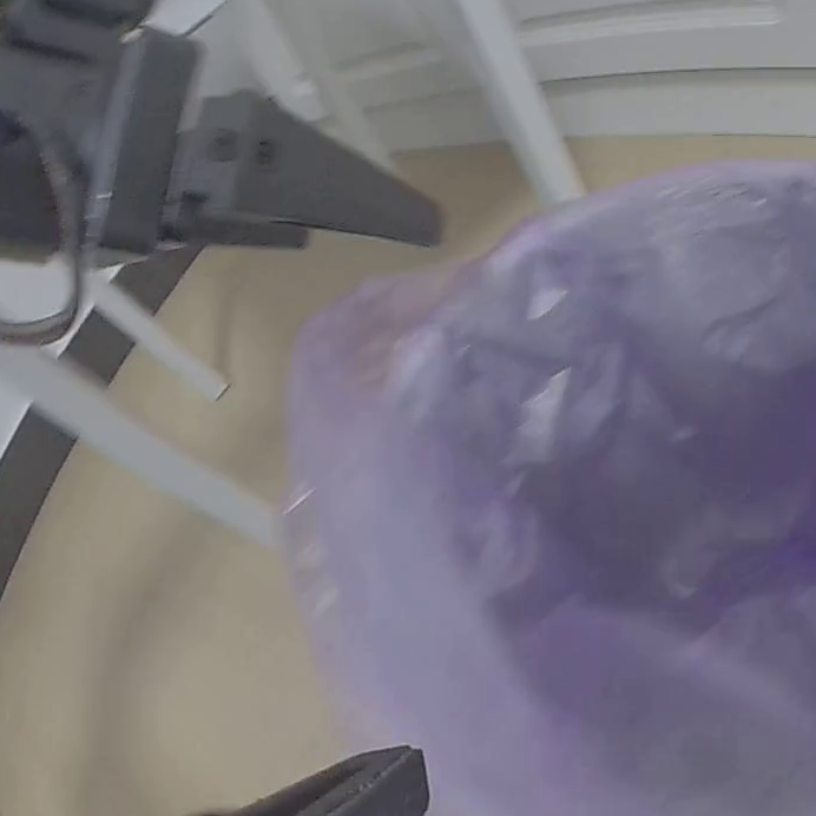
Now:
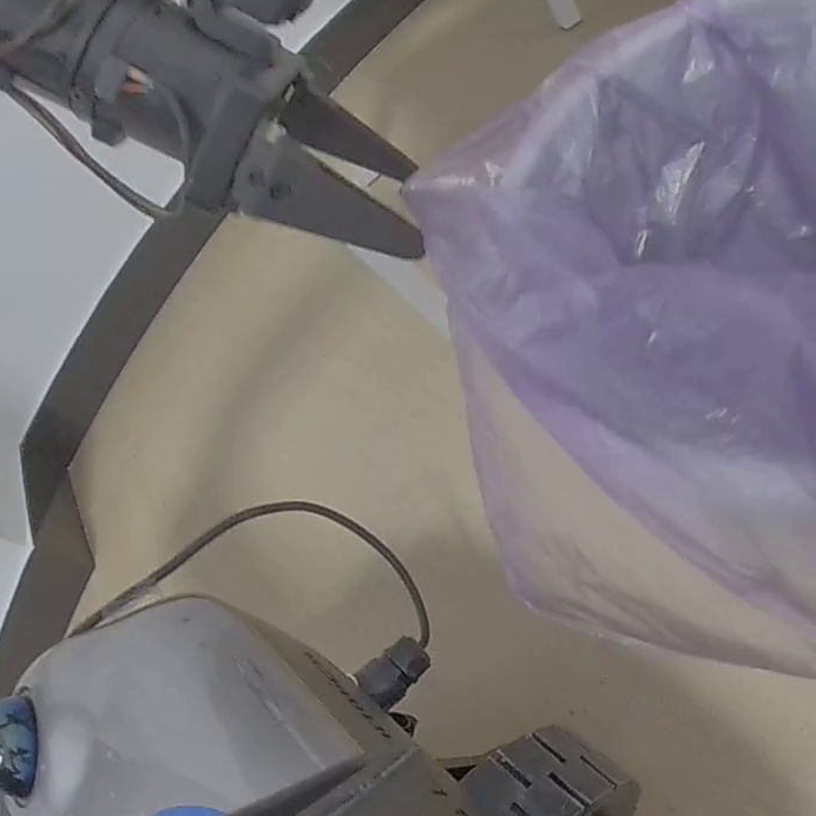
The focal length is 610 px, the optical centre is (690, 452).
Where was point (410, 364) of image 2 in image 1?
[293, 607]
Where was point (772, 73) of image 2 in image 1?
[628, 303]
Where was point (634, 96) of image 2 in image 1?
[484, 340]
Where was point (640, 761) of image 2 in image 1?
out of view
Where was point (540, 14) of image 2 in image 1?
hidden
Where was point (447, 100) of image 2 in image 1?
[288, 298]
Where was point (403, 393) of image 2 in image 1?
[291, 640]
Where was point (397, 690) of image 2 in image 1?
out of view
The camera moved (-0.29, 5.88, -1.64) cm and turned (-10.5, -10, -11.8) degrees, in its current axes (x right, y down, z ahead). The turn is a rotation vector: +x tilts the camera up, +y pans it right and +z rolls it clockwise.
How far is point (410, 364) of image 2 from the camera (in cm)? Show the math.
In image 1: (293, 607)
Lens distortion: too large to triangulate
Depth by eye ≈ 51.8 cm
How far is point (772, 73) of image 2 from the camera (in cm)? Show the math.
In image 1: (628, 303)
Lens distortion: too large to triangulate
Depth by eye ≈ 23.2 cm
